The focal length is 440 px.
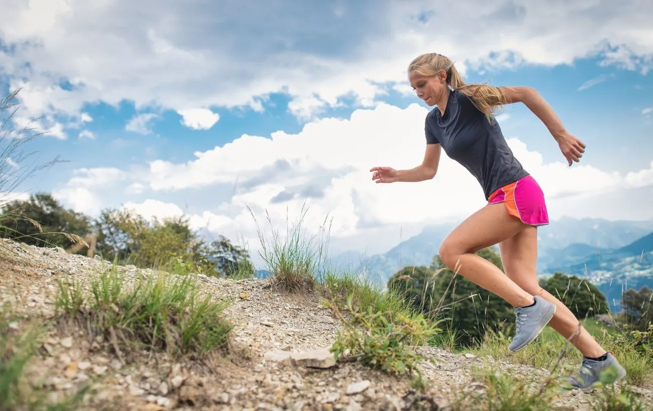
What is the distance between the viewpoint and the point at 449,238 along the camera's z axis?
3301mm

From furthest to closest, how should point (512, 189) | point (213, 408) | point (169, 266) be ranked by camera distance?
point (169, 266) > point (512, 189) > point (213, 408)

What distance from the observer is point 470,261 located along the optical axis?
10.8ft

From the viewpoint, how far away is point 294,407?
7.73ft

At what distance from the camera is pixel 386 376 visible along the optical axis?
2693 mm

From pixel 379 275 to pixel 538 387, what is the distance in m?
2.27

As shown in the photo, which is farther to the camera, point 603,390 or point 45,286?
point 45,286

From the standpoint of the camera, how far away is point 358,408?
7.70 feet

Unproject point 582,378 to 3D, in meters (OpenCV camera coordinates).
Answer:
(1.86, 1.25, 3.22)

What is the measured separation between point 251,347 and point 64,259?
2.77 meters

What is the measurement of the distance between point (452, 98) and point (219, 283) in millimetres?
3255

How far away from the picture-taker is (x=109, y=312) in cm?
260

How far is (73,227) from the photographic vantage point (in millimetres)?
22625

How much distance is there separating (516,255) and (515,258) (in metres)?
0.03

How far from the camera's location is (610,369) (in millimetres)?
2336

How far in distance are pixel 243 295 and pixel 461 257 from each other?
2491 mm

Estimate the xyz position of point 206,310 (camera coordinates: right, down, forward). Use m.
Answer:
(-0.77, 0.66, 2.83)

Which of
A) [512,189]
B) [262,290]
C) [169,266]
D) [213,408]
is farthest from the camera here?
[262,290]

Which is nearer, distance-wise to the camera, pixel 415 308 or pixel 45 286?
pixel 45 286

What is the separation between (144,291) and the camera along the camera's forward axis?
2756 mm

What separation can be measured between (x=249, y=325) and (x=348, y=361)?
1.19 metres

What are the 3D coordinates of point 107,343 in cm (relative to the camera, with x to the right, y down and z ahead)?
(-124, 78, 251)
